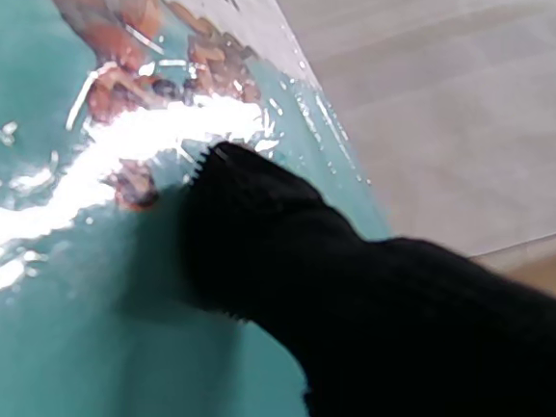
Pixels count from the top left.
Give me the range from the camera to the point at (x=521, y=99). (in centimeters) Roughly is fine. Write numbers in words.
Fifty-eight centimetres.

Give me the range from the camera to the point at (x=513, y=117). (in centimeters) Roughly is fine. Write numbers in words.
Fifty-seven centimetres.

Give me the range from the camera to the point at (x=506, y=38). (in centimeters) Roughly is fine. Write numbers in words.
Fifty-nine centimetres.

